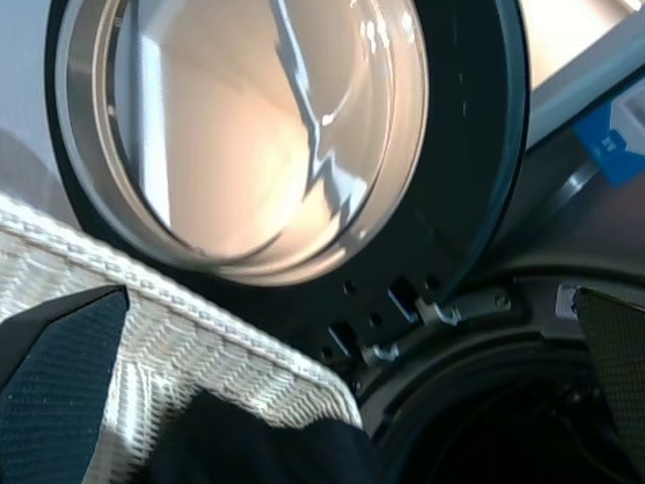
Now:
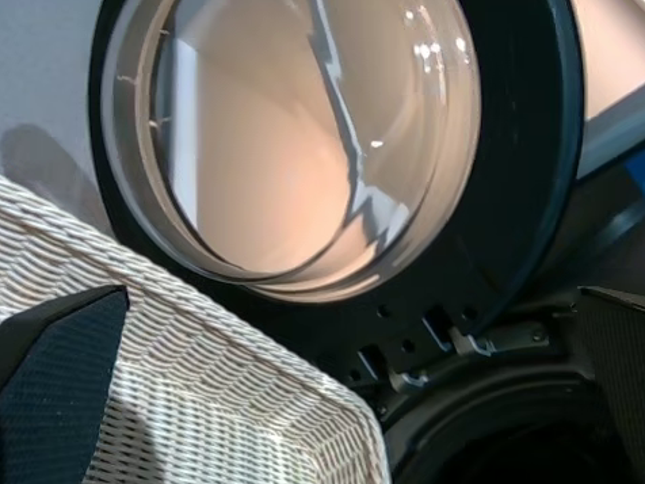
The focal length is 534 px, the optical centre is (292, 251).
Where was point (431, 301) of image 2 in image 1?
[395, 274]
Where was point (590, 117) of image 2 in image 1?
[536, 83]
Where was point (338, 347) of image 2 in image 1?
[309, 326]
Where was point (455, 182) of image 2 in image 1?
[410, 154]
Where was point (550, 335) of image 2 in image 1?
[512, 299]
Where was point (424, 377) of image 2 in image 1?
[396, 350]
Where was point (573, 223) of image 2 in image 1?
[528, 188]
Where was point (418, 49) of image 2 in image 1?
[364, 25]
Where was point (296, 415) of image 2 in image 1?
[270, 396]
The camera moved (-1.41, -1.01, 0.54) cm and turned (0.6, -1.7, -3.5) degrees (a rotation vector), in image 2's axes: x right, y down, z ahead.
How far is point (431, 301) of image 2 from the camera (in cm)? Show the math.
Same point in image 1: (395, 274)
Lens distortion: small
Without the rotation = (395, 274) rotated by (-0.6, 1.7, 3.5) degrees = (410, 287)
Shift in x = 410 - 431 = -21 px
Pixels from centre = 410 - 292 = 118 px
Depth = (focal length * move right - pixels from centre * move ahead) / shift = (534 * (-1.41) - 118 * 0.54) / (-21) = (-752.94 - 63.72) / (-21) = -816.66 / (-21) = 38.9 cm
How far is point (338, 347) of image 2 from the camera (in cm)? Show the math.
Same point in image 1: (309, 326)
Lens distortion: small
Without the rotation = (309, 326) rotated by (-0.6, 1.7, 3.5) degrees = (320, 333)
Shift in x = 320 - 338 = -18 px
Pixels from centre = 320 - 292 = 28 px
Depth = (focal length * move right - pixels from centre * move ahead) / shift = (534 * (-1.41) - 28 * 0.54) / (-18) = (-752.94 - 15.12) / (-18) = -768.06 / (-18) = 42.7 cm
